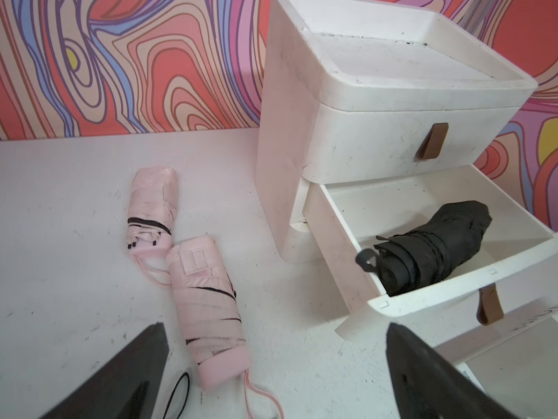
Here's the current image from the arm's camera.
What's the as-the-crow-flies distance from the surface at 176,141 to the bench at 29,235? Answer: 28.9 centimetres
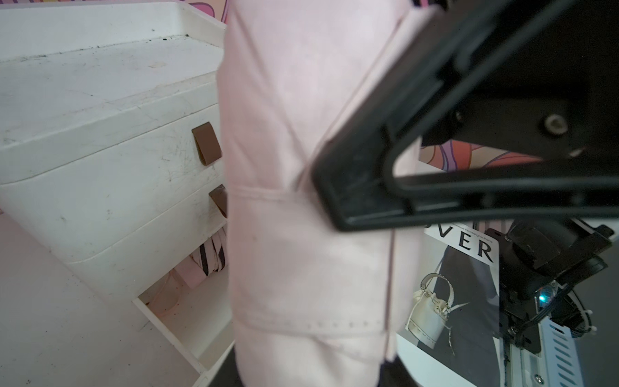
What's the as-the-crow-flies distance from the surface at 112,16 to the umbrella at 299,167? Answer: 37.2 centimetres
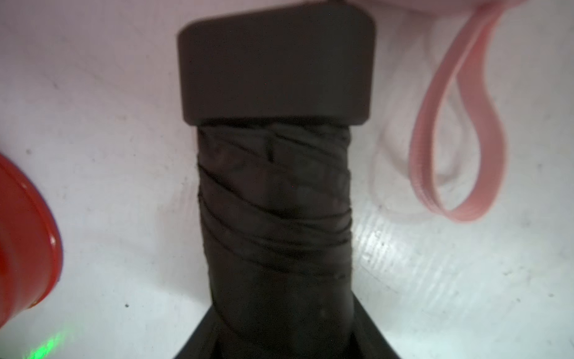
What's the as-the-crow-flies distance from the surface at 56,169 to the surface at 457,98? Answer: 16.0 centimetres
